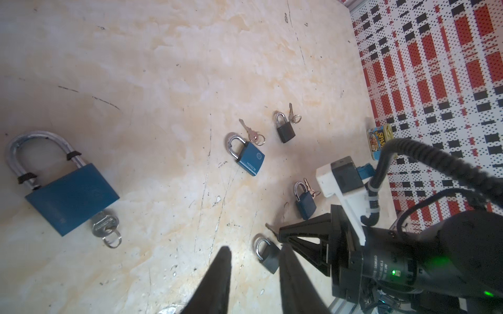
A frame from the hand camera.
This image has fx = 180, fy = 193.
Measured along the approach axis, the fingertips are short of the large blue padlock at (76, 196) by 5.8 cm.
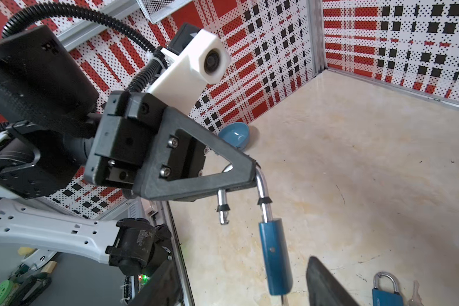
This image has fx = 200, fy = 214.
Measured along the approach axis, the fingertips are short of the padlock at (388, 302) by 10.6 cm.
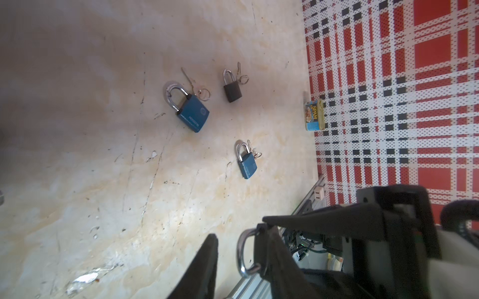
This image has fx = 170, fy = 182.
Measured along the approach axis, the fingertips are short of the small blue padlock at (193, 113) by 16.3 cm.
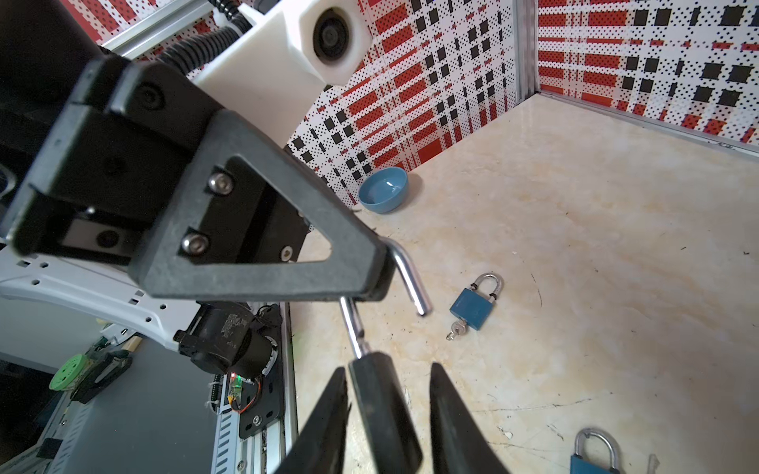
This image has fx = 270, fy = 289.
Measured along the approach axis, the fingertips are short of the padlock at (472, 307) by 21.8 cm.
